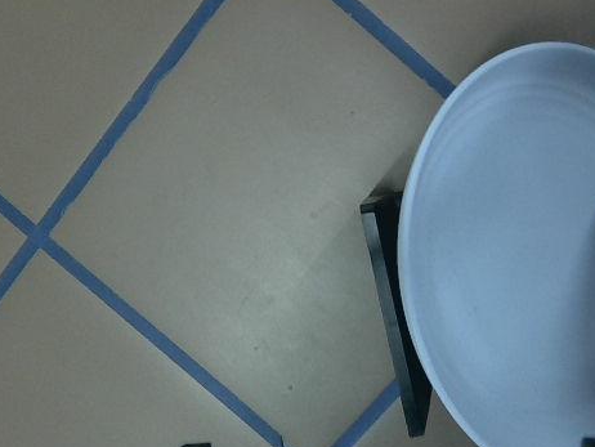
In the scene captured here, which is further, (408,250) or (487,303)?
(487,303)

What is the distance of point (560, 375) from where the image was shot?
11.67 inches

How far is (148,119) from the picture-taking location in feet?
1.241

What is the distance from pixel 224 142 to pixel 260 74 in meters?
0.047

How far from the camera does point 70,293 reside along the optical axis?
15.79 inches

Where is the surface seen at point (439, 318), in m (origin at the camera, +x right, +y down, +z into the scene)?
(0.066, 0.044, 0.272)

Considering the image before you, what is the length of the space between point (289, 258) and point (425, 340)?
14.1 centimetres

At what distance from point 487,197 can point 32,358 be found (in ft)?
1.027

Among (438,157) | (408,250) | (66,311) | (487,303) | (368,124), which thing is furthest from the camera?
(66,311)

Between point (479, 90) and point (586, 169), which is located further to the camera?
point (586, 169)

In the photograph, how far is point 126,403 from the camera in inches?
15.89

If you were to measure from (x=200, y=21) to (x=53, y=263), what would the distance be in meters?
0.181

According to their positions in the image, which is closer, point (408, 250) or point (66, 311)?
point (408, 250)

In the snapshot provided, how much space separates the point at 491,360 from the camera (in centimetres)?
28.6

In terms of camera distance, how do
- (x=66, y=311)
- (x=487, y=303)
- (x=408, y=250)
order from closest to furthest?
(x=408, y=250)
(x=487, y=303)
(x=66, y=311)

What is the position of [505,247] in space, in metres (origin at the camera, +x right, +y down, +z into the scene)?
(0.106, 0.012, 0.298)

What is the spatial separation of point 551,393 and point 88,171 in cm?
30.2

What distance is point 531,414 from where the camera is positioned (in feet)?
0.925

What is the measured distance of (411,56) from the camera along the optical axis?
1.137 ft

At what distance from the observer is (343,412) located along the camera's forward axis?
379mm

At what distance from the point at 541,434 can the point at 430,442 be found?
0.359 ft

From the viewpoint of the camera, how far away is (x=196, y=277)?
0.385 metres

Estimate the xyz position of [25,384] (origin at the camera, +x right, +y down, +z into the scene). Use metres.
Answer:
(-0.182, 0.108, 0.414)
